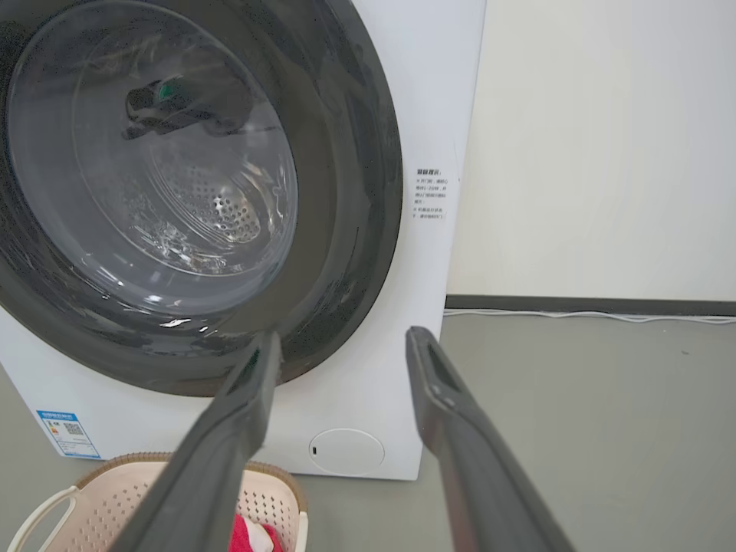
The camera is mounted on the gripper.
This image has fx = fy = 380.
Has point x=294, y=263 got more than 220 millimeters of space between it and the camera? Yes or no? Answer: Yes
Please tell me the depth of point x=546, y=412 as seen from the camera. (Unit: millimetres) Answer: Approximately 714 millimeters
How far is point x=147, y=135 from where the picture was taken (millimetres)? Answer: Approximately 357 millimeters
